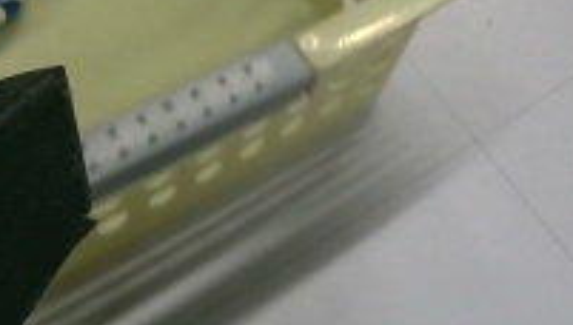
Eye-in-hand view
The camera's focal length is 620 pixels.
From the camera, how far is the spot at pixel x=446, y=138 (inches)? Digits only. 8.8
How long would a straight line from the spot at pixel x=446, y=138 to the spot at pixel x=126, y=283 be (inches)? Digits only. 4.7
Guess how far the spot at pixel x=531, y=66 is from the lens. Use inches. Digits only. 9.5
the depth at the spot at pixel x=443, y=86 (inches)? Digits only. 9.2
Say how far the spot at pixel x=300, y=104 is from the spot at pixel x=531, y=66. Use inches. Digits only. 4.5
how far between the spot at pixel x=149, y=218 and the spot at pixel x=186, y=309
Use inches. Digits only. 1.2
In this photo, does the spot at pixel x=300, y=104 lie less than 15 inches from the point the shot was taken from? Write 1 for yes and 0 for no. 1
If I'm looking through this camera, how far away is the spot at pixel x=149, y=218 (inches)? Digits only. 7.4
